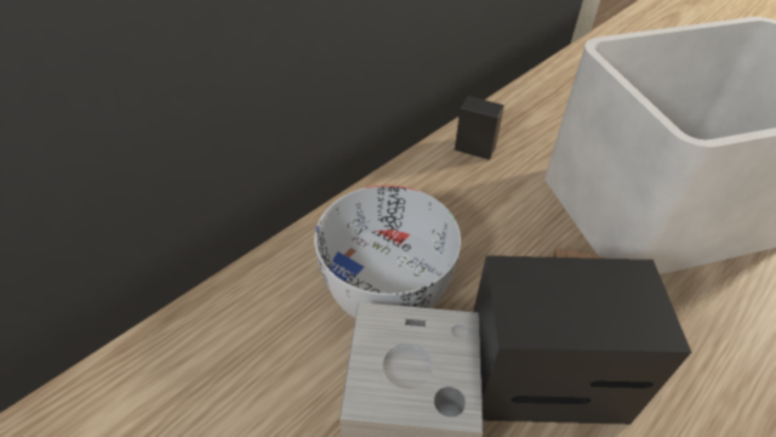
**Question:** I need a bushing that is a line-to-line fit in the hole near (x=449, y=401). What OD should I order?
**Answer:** 0.7 inches

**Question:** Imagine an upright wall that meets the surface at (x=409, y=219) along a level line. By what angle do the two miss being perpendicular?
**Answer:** 79°

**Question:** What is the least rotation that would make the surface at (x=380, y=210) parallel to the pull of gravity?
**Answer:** 8°

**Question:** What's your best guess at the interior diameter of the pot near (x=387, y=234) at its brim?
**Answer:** 4.1 inches

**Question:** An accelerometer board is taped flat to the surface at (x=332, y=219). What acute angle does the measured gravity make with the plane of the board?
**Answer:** 4°

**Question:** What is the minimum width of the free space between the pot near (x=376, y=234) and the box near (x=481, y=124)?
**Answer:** 4.7 inches

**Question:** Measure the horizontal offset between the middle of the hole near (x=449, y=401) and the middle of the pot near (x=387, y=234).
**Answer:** 5.2 inches

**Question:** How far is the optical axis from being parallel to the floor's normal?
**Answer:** 44°

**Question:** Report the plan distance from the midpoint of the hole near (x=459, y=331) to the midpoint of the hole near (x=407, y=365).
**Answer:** 1.6 inches

